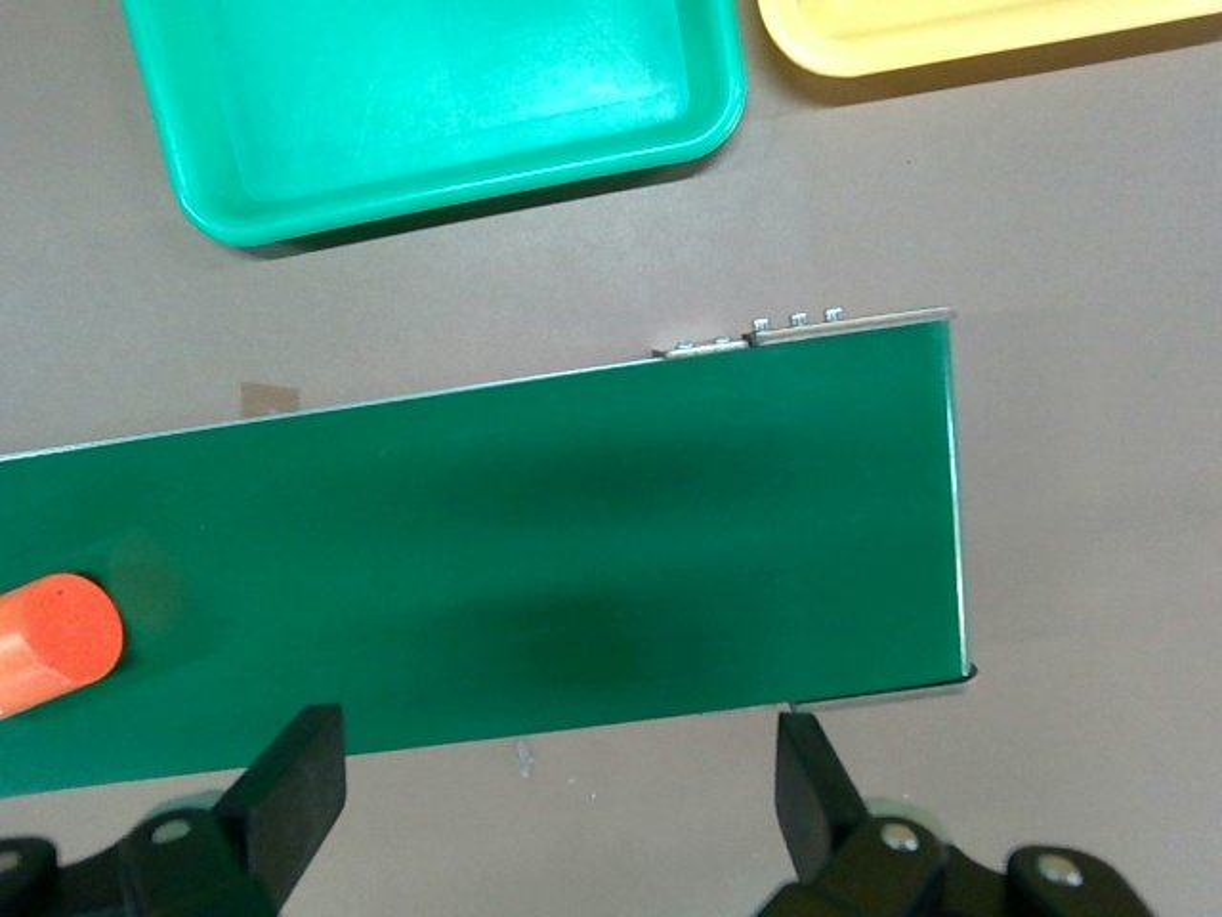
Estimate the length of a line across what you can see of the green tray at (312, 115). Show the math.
Real size ≈ 24.8 cm
Edges: (157, 123), (736, 123)
Apparent size = 736 - 157 = 579 px
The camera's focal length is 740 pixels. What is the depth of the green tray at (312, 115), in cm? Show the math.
Distance = focal length * real size / apparent size = 740 * 24.8 / 579 = 31.7 cm
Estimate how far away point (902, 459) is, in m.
0.292
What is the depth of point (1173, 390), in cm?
35.0
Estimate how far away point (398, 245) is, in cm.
34.7
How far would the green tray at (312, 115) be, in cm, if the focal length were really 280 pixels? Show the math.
Distance = focal length * real size / apparent size = 280 * 24.8 / 579 = 12.0 cm
